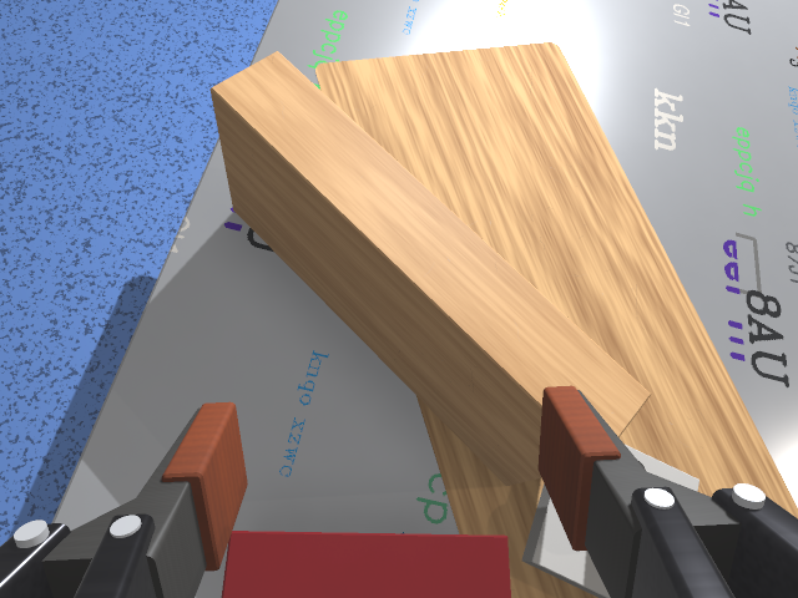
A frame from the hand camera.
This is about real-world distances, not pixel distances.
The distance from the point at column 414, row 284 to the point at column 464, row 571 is 120 millimetres.
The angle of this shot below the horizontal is 65°.
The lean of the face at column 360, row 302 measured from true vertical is 0°.
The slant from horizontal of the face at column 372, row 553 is 0°.
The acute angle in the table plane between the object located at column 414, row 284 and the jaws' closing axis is 47°.
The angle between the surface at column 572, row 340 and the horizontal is 0°.
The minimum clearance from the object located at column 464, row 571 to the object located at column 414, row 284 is 42 millimetres.
